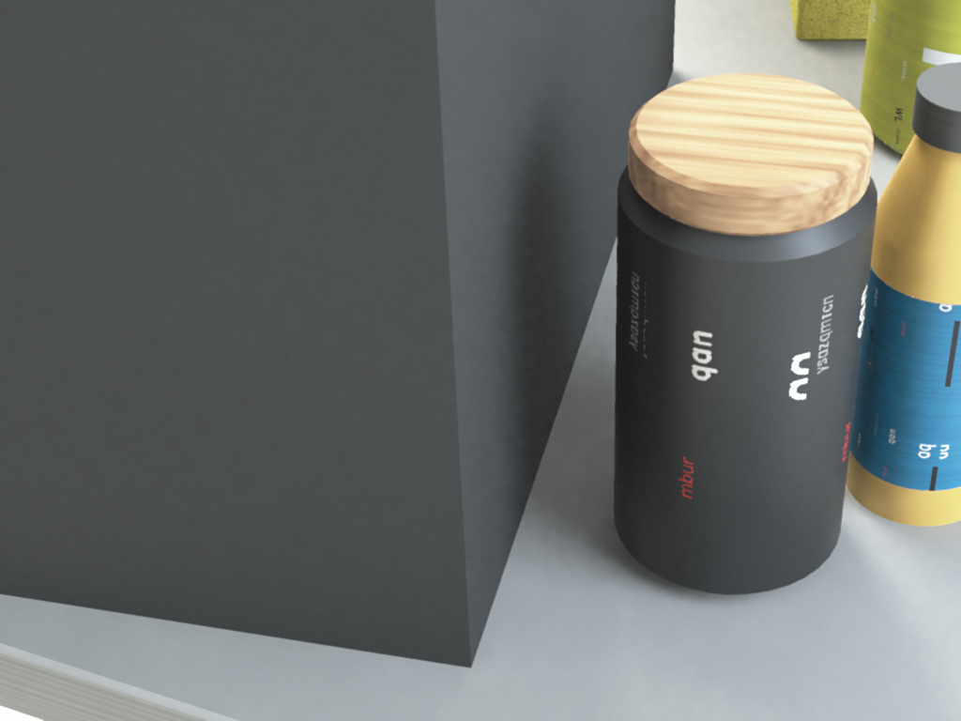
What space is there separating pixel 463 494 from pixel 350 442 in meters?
0.034

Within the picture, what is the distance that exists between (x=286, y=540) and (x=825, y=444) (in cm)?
15.8

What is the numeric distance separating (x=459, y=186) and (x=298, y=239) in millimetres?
43

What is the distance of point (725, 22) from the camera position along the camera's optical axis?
0.866 m

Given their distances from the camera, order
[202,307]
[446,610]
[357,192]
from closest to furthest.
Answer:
[357,192] → [202,307] → [446,610]

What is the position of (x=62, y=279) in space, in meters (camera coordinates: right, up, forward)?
(-0.111, 0.022, 0.484)

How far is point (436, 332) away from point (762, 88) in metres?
0.123

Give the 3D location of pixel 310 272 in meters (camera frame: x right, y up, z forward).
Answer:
(-0.043, 0.022, 0.463)

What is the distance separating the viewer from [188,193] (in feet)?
1.500

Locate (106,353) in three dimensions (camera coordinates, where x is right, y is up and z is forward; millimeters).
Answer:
(-102, 2, 496)

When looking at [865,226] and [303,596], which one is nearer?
[865,226]

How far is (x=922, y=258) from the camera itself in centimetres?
52.2

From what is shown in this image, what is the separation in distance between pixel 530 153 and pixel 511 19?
56 millimetres

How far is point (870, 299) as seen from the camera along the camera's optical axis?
0.548 metres

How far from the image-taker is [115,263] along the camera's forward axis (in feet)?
1.563

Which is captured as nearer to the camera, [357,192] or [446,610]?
[357,192]

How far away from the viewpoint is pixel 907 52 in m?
0.728

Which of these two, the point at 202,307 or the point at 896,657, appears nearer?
the point at 202,307

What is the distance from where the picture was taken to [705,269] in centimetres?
48.1

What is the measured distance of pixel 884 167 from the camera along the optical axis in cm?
75.4

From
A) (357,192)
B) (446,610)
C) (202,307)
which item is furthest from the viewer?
(446,610)

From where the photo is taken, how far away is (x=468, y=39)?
0.443 m

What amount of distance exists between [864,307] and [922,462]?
0.073 meters
